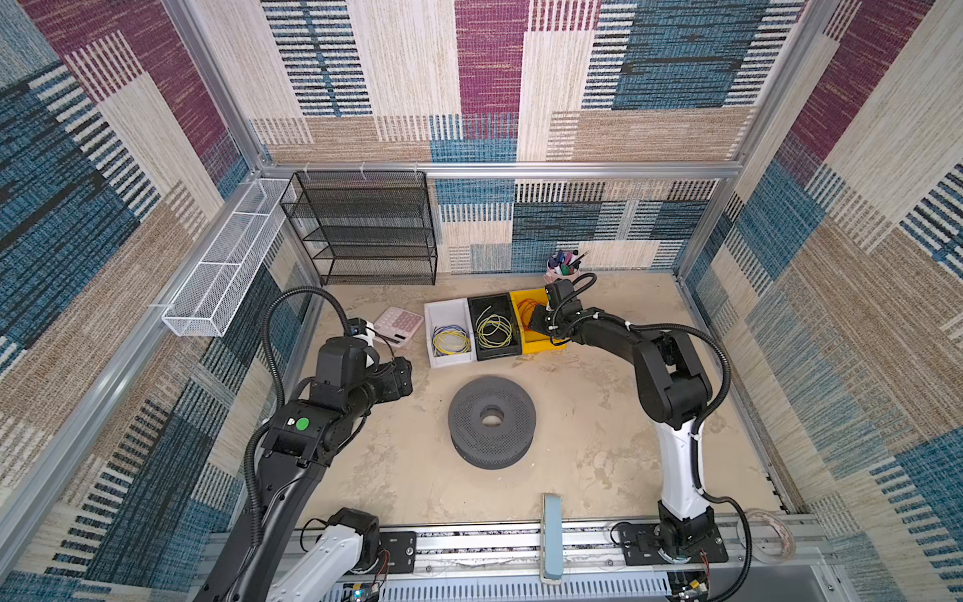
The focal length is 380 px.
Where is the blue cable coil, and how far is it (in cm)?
(455, 340), 101.6 cm
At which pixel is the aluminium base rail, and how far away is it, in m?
(491, 561), 0.737 m
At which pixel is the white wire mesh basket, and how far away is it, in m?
(208, 301), 0.716 m
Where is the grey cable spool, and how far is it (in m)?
(487, 448), 0.809 m
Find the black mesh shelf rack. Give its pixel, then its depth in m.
(372, 228), 1.125 m
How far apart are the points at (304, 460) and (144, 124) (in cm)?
64.2
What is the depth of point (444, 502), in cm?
80.0
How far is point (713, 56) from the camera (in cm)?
80.6
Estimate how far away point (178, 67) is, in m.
0.722
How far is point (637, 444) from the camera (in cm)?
88.3
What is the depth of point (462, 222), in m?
1.129
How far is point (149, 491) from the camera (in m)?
0.634
